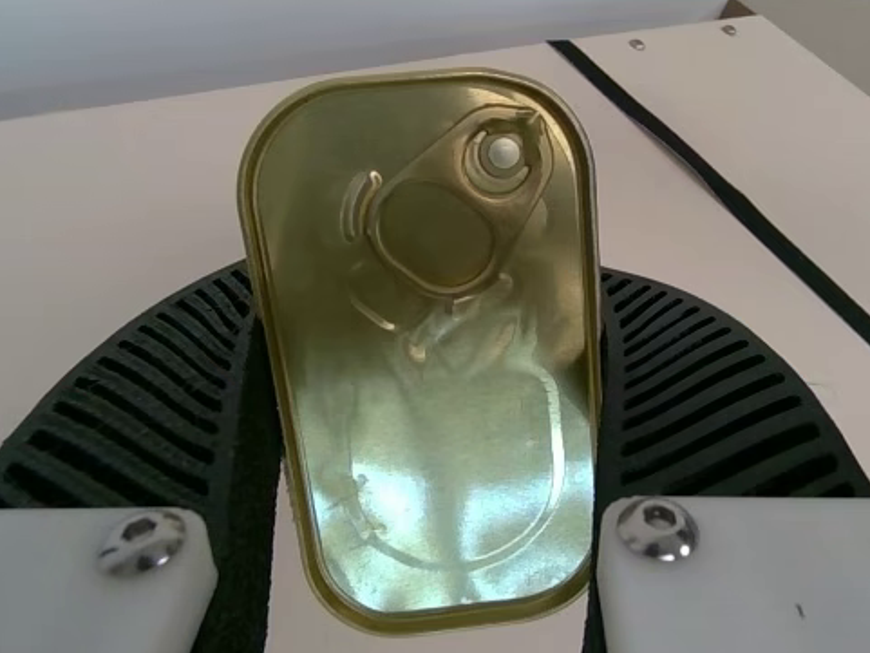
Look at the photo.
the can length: 0.09 m
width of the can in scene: 0.05 m
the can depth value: 0.11 m
